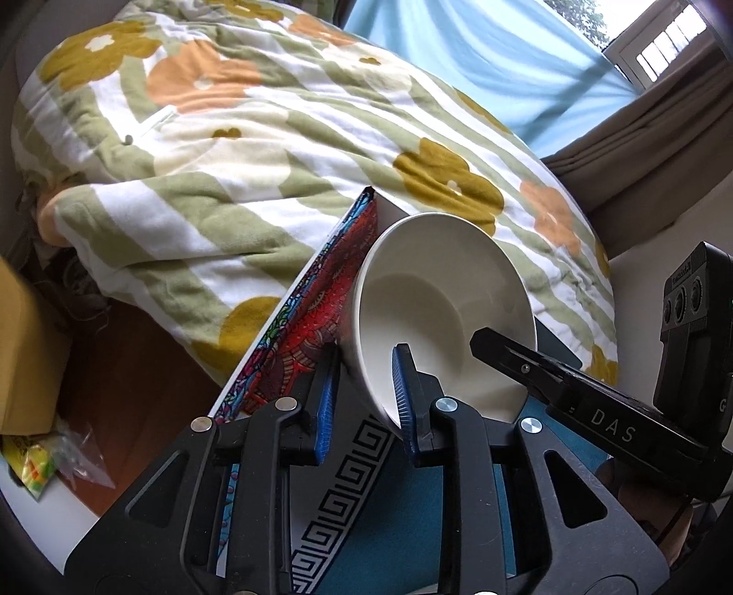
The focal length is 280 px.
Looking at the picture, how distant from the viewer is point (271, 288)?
1.135 feet

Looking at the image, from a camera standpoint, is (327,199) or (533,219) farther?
(533,219)

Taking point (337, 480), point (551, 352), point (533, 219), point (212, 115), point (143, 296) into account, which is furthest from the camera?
point (533, 219)

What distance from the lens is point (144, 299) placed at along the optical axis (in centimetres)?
30.5

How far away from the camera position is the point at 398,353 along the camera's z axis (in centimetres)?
10.8

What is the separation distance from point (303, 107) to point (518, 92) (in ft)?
3.198

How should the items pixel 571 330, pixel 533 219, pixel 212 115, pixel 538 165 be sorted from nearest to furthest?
pixel 212 115 < pixel 571 330 < pixel 533 219 < pixel 538 165

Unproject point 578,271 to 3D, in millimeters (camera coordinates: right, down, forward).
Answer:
(642, -29, 683)

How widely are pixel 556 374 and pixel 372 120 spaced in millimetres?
577

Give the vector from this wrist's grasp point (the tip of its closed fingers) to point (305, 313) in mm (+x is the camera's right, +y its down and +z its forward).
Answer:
(-31, -18, 12)

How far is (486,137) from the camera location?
0.702 metres

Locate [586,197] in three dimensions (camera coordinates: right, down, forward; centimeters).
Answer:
(94.6, -36.0, 90.8)

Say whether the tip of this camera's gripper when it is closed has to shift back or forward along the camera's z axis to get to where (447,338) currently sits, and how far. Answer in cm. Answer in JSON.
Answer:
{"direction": "forward", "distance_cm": 3.3}

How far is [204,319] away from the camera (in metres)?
0.310

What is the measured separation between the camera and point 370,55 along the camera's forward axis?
2.070 feet

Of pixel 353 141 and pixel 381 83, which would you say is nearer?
pixel 353 141

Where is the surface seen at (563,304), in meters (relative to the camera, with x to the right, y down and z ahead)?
(0.504, 0.059, 0.595)

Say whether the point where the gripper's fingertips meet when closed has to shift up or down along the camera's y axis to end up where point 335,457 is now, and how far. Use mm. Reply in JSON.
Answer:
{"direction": "down", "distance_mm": 64}

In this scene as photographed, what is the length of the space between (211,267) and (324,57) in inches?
23.95

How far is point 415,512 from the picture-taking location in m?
0.135

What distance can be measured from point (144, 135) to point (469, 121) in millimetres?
813

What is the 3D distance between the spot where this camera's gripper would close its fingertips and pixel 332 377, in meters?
0.038

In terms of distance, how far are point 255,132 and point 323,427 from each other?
1.557 feet

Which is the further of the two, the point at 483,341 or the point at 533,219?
the point at 533,219

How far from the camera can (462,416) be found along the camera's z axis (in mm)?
69

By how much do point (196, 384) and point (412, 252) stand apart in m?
0.761

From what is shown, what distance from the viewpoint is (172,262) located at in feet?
0.985
